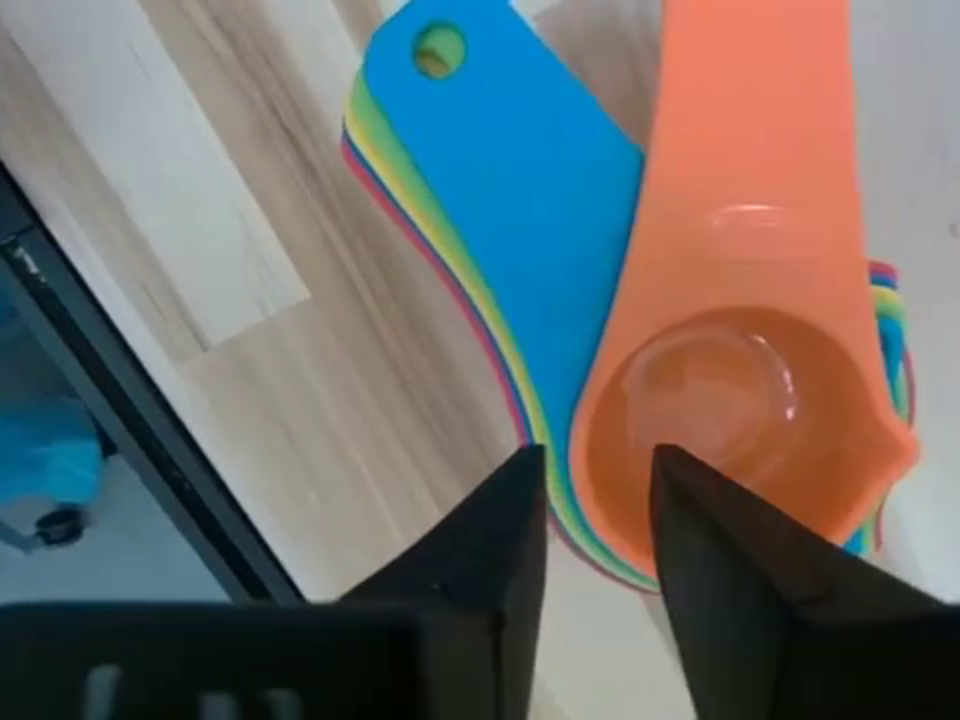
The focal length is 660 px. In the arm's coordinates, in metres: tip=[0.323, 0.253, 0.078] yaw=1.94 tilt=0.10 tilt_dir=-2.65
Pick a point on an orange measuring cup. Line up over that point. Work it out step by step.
Orange measuring cup: pixel (743, 401)
Going straight down, the gripper lands at: (600, 449)
Gap right in the picture: about 0.028 m
Gap up in the picture: about 0.006 m
Picture right, in the arm's axes = (cos(yaw), sin(yaw)) = (cos(1.94), sin(1.94)) = (-0.361, 0.933)
Picture up, in the arm's axes = (-sin(yaw), cos(yaw)) = (-0.933, -0.361)
Move = gap right * picture right + gap up * picture up = 0.028 * (-0.361, 0.933) + 0.006 * (-0.933, -0.361) = (-0.016, 0.024) m
New position = tip + move = (0.323, 0.253) + (-0.016, 0.024) = (0.307, 0.277) m
Distance to move = sqrt((-0.016)^2 + 0.024^2) = 0.029 m
Lined up already (within 0.02 m)? 0.029 >= 0.02, so no
